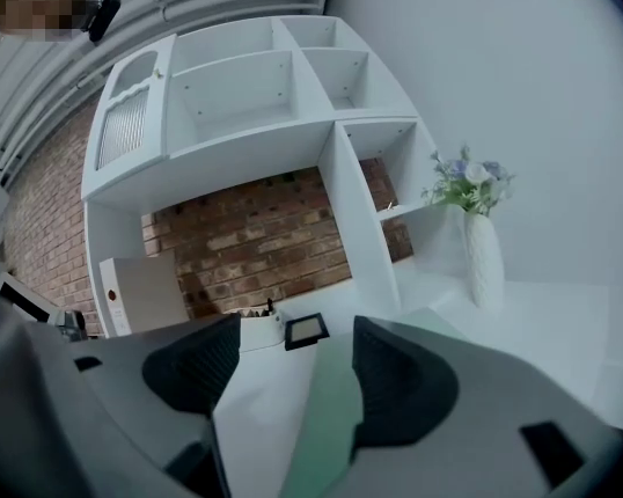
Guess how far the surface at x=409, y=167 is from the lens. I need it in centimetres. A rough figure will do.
Approx. 50 centimetres.
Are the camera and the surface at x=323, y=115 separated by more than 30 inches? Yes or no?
No.
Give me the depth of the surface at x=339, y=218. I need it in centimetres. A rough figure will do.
Approx. 54 centimetres.
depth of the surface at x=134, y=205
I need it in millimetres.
Approx. 386 millimetres.
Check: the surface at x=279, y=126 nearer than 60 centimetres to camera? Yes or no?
Yes.
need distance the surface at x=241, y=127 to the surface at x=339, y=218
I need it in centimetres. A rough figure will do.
Approx. 51 centimetres.
